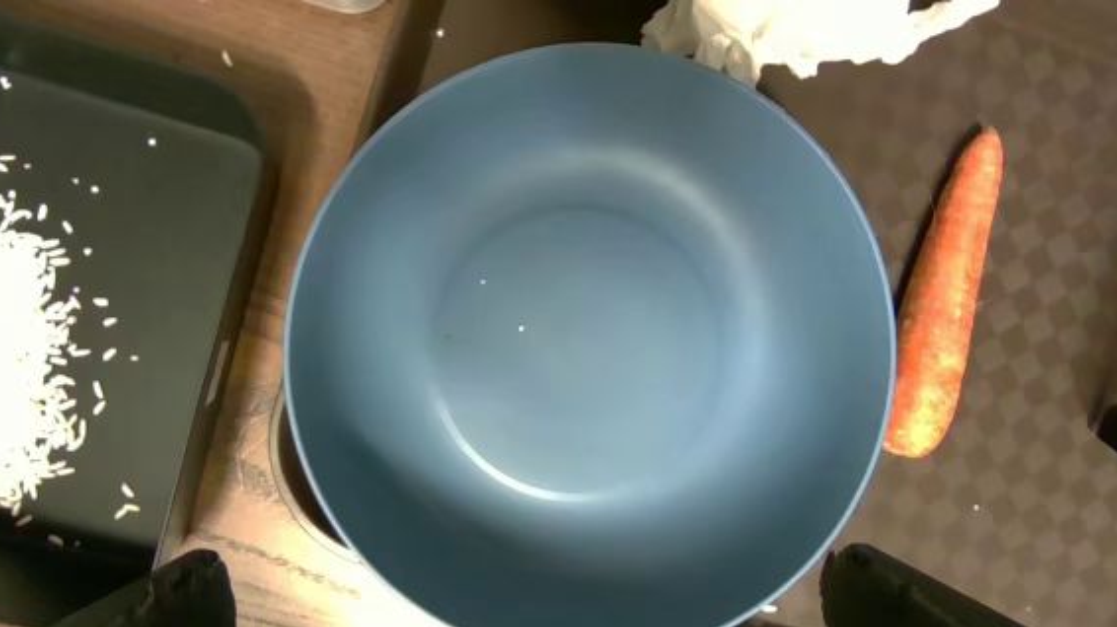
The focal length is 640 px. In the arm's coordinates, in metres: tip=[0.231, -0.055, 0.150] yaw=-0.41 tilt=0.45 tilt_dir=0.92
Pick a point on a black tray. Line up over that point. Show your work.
Black tray: at (170, 227)
Going straight down, the gripper lands at: (475, 433)
Offset right in the image ≈ -0.114 m
Offset up in the image ≈ 0.077 m
Image right, in the arm's axes = (cos(yaw), sin(yaw)) = (cos(-0.41), sin(-0.41)) = (0.917, -0.399)
Image up, in the arm's axes = (-sin(yaw), cos(yaw)) = (0.399, 0.917)
Move = offset right × image right + offset up × image up = -0.114 × (0.917, -0.399) + 0.077 × (0.399, 0.917) = (-0.074, 0.116) m
New position = tip + move = (0.231, -0.055) + (-0.074, 0.116) = (0.157, 0.061) m
Distance to move = √((-0.074)² + 0.116²) = 0.138 m
Lined up already (within 0.02 m)? 0.138 ≥ 0.02, so no
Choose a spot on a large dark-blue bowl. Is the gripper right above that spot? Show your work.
Large dark-blue bowl: at (591, 338)
Going straight down, the gripper lands at: (475, 433)
Offset right in the image ≈ 0.045 m
Offset up in the image ≈ 0.038 m
Image right, in the arm's axes = (cos(yaw), sin(yaw)) = (cos(-0.41), sin(-0.41)) = (0.917, -0.399)
Image up, in the arm's axes = (-sin(yaw), cos(yaw)) = (0.399, 0.917)
Move = offset right × image right + offset up × image up = 0.045 × (0.917, -0.399) + 0.038 × (0.399, 0.917) = (0.056, 0.017) m
New position = tip + move = (0.231, -0.055) + (0.056, 0.017) = (0.287, -0.038) m
Distance to move = √(0.056² + 0.017²) = 0.059 m
Lined up (within 0.02 m)? 0.059 ≥ 0.02, so no
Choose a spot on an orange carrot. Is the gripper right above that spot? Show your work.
Orange carrot: at (938, 308)
Going straight down, the gripper lands at: (475, 433)
Offset right in the image ≈ 0.176 m
Offset up in the image ≈ 0.050 m
Image right, in the arm's axes = (cos(yaw), sin(yaw)) = (cos(-0.41), sin(-0.41)) = (0.917, -0.399)
Image up, in the arm's axes = (-sin(yaw), cos(yaw)) = (0.399, 0.917)
Move = offset right × image right + offset up × image up = 0.176 × (0.917, -0.399) + 0.050 × (0.399, 0.917) = (0.181, -0.024) m
New position = tip + move = (0.231, -0.055) + (0.181, -0.024) = (0.412, -0.079) m
Distance to move = √(0.181² + (-0.024)²) = 0.183 m
Lined up (within 0.02 m)? 0.183 ≥ 0.02, so no
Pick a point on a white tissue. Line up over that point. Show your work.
White tissue: at (744, 36)
Going straight down, the gripper lands at: (475, 433)
Offset right in the image ≈ 0.096 m
Offset up in the image ≈ 0.150 m
Image right, in the arm's axes = (cos(yaw), sin(yaw)) = (cos(-0.41), sin(-0.41)) = (0.917, -0.399)
Image up, in the arm's axes = (-sin(yaw), cos(yaw)) = (0.399, 0.917)
Move = offset right × image right + offset up × image up = 0.096 × (0.917, -0.399) + 0.150 × (0.399, 0.917) = (0.148, 0.099) m
New position = tip + move = (0.231, -0.055) + (0.148, 0.099) = (0.379, 0.044) m
Distance to move = √(0.148² + 0.099²) = 0.178 m
Lined up already (within 0.02 m)? 0.178 ≥ 0.02, so no
